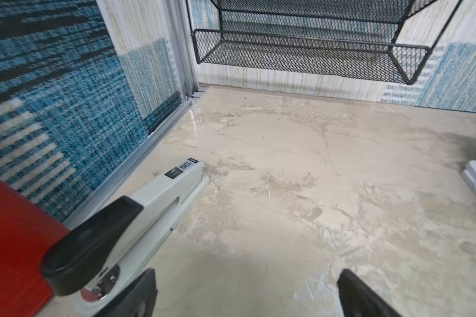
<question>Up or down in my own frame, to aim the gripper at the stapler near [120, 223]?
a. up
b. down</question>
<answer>b</answer>
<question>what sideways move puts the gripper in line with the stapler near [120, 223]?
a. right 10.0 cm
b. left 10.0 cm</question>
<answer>b</answer>
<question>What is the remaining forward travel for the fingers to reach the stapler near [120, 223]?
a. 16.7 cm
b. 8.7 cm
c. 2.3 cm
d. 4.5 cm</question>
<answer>d</answer>
